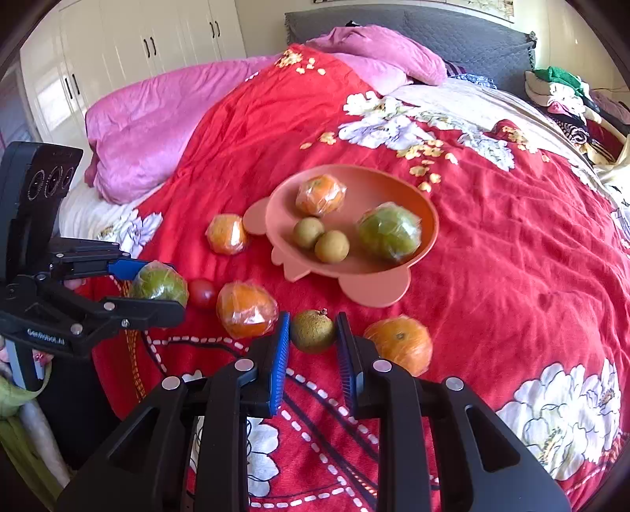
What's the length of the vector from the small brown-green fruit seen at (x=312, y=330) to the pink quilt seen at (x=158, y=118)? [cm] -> about 48.3 cm
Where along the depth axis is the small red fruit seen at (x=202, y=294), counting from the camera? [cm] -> about 17.8 cm
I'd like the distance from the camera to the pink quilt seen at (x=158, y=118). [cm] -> about 33.6 cm
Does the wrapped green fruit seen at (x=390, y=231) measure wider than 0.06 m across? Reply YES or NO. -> NO
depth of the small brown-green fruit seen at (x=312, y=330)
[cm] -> about 10.9 cm
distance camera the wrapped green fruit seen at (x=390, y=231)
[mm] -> about 162 mm
